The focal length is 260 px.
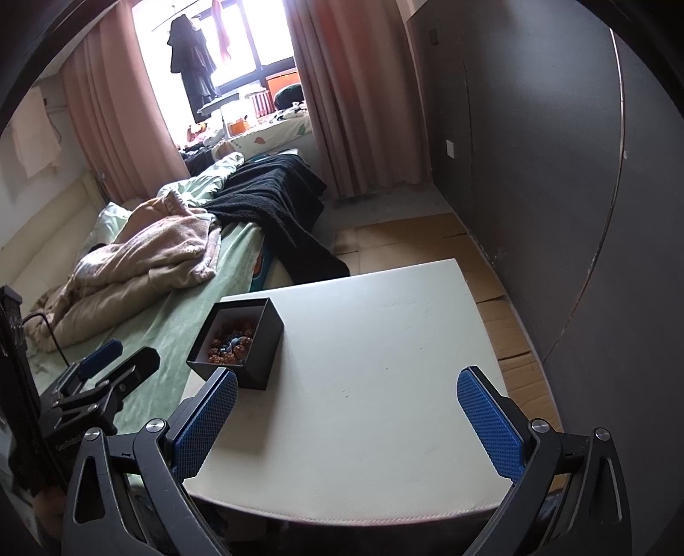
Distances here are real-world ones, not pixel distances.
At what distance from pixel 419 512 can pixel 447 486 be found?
3.6 centimetres

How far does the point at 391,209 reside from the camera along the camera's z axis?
1.500 m

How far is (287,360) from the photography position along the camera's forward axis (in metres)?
0.348

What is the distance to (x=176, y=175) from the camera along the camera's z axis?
4.889ft

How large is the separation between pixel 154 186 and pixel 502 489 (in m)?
2.364

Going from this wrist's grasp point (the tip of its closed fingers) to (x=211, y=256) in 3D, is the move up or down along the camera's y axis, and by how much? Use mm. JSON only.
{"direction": "up", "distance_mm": 133}

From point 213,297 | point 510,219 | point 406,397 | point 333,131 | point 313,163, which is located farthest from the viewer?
point 313,163

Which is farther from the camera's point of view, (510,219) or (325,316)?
(510,219)

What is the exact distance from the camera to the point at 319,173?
156.4 centimetres

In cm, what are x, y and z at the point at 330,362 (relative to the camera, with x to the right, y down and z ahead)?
(-1.9, 8.6, 33.0)

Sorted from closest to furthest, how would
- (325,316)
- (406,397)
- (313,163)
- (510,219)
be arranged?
(406,397) < (325,316) < (510,219) < (313,163)

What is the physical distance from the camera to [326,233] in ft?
4.817

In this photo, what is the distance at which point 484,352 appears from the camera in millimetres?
278

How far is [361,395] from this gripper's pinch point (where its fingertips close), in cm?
17.6

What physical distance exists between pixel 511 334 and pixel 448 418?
67.4cm

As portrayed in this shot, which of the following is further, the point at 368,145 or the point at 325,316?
the point at 368,145

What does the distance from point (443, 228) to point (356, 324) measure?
1.078m

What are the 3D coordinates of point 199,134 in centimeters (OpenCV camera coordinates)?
(-145.4, -158.0, 195.9)

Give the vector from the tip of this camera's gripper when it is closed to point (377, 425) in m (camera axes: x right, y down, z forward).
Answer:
(0.032, 0.103, 0.126)

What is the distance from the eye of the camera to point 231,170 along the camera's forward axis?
3.961 feet

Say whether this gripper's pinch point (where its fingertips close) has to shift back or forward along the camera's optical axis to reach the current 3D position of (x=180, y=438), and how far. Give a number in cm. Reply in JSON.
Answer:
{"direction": "back", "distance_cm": 6.7}

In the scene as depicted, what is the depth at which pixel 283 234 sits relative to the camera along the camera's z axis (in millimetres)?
833

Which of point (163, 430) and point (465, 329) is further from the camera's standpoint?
point (465, 329)

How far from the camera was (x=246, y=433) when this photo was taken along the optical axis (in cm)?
27.4

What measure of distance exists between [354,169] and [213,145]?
43.02 inches

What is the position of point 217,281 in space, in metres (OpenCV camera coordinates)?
(-0.292, -0.029, 0.551)

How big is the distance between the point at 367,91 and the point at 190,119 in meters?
1.822
